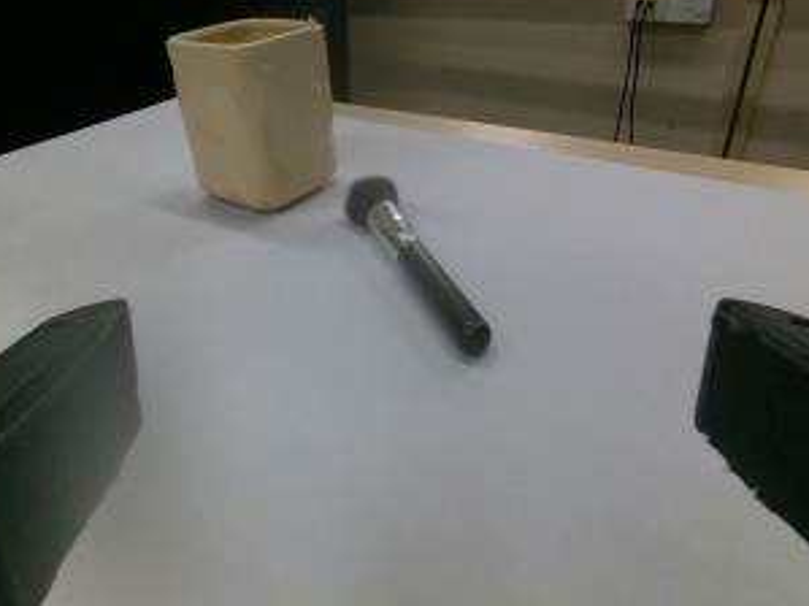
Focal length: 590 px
Suppose the photo fades out column by column, beginning on the right. Is the cup gone before the middle of the picture?
no
Measuring distance in pixels from the image's bottom edge, which of the cup or the black handle is farther?
the cup
For a viewer looking at a mirror reflection of this photo, which item sits on the right-hand side, the cup or the black handle?
the cup
With y measured downward from the top of the image, whose center has the higher y number, the cup or the black handle?
the black handle
